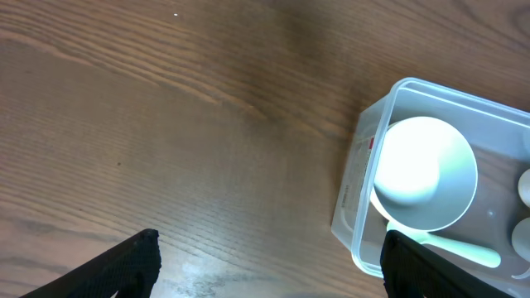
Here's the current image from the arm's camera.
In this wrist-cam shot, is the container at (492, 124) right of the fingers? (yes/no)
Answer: yes
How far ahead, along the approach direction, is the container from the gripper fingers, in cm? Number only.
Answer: 19.8
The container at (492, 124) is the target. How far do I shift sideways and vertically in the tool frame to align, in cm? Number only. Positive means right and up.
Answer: [24.1, -2.9]
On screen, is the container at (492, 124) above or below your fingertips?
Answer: above
